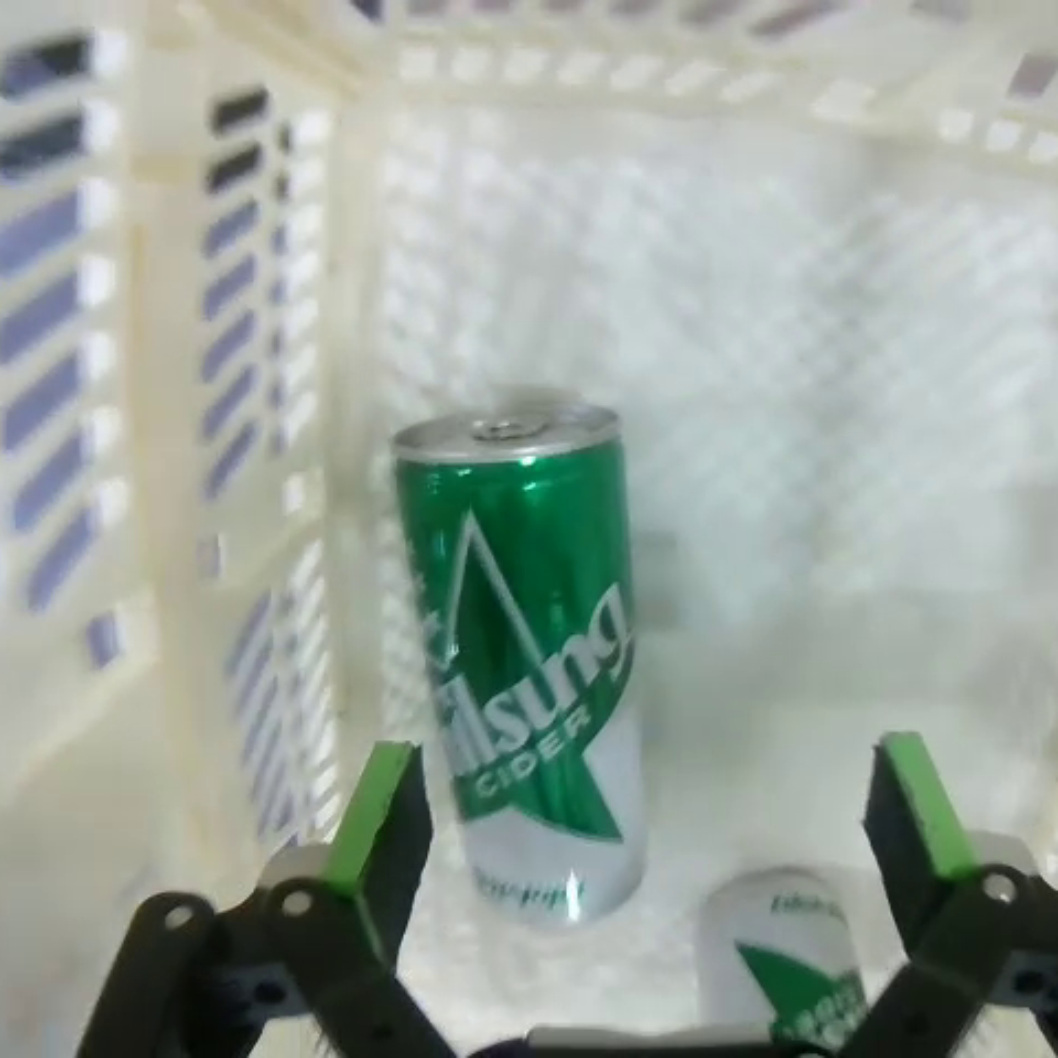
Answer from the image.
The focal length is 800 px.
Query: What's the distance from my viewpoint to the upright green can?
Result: About 16.7cm
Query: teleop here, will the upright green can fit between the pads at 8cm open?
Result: Yes
